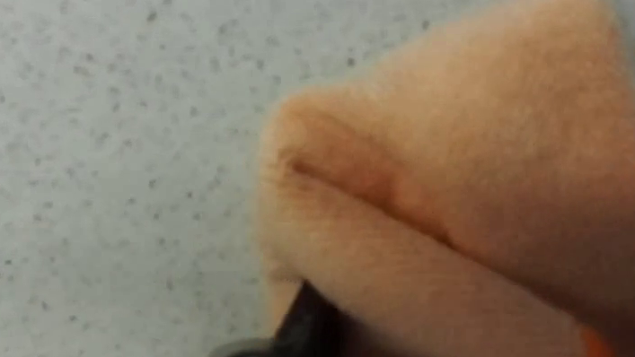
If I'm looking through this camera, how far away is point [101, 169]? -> Around 15.7cm.
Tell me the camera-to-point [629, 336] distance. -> Around 14.9cm.
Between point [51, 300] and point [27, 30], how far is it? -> Around 6.4cm.
